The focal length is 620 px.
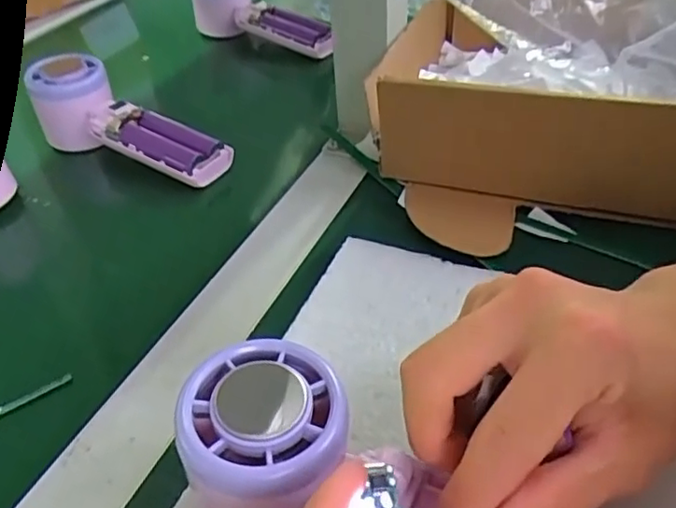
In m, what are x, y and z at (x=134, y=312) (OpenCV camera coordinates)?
(-0.269, 0.077, 0.823)

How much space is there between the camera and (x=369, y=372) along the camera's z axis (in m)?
0.28

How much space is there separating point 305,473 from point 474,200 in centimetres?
24.0

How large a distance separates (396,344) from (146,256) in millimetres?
571

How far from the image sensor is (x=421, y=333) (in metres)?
0.30

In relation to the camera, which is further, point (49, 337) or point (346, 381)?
point (49, 337)

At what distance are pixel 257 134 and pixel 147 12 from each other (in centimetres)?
21.3

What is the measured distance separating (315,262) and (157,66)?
0.59 meters

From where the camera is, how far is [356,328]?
29.6cm

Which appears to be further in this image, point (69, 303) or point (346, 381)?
point (69, 303)

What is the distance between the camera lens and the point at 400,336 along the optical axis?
29.2 cm

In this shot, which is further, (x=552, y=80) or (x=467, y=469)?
(x=552, y=80)

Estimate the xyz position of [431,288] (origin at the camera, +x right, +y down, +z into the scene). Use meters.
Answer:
(0.047, 0.017, 0.314)

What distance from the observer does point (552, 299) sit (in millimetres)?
187

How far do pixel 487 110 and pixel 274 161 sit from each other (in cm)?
47.6

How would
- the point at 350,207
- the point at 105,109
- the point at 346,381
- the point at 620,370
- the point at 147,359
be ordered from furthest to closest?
the point at 105,109 > the point at 350,207 > the point at 147,359 > the point at 346,381 > the point at 620,370

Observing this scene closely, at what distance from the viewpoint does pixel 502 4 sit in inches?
15.98

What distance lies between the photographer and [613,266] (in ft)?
1.10

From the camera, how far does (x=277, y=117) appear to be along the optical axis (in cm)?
70.6

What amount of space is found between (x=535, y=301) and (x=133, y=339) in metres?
0.73

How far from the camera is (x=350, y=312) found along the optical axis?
0.30 metres

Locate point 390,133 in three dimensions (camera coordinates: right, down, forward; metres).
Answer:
(0.032, -0.073, 0.373)

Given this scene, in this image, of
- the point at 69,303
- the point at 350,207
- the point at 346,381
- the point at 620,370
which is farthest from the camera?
the point at 69,303
